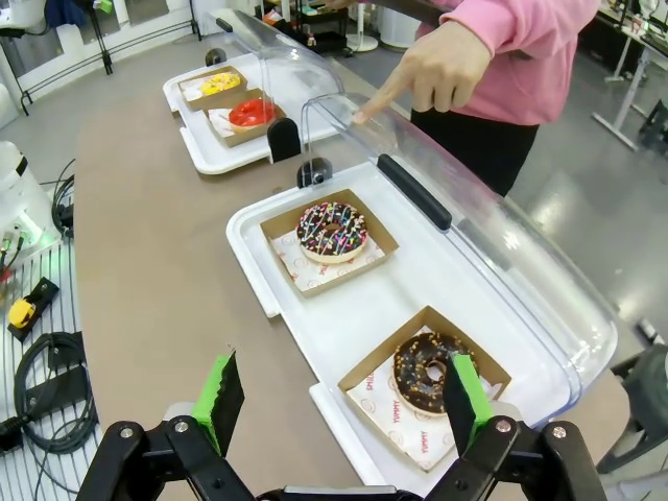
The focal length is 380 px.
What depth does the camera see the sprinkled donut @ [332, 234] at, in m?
0.482 meters

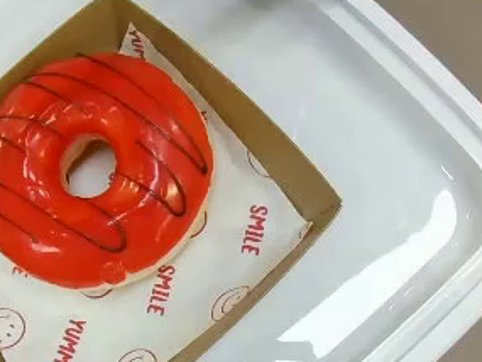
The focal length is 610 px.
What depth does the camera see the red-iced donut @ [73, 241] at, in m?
0.218 meters

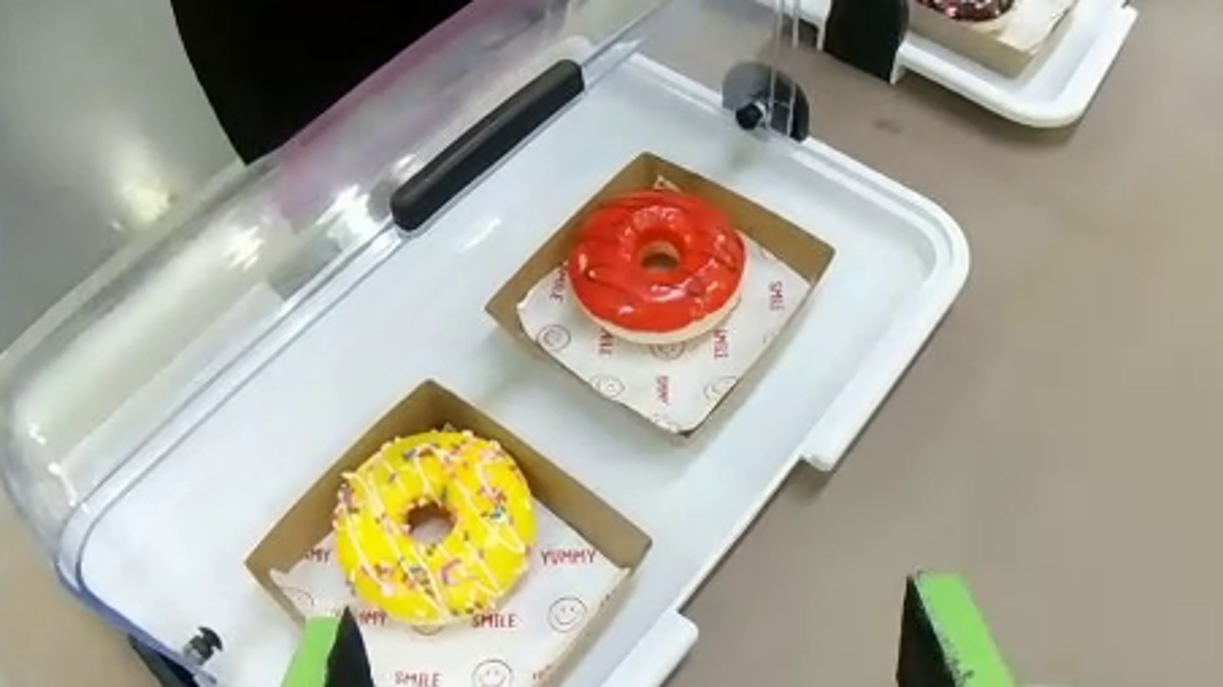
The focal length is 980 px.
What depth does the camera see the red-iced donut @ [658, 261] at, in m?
0.533 meters

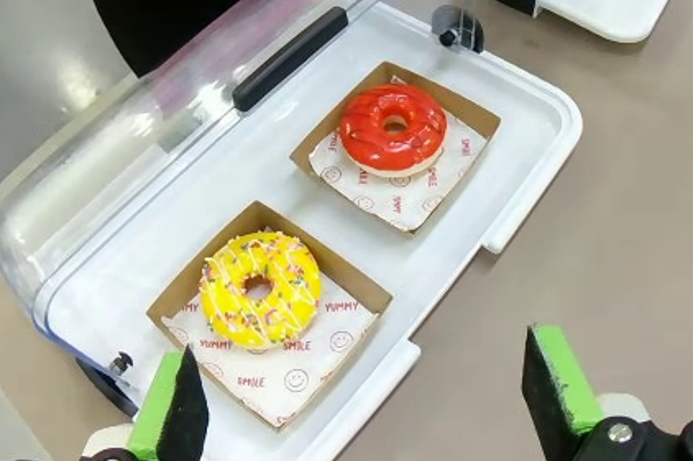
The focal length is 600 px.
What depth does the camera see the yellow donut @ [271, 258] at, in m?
0.444 meters

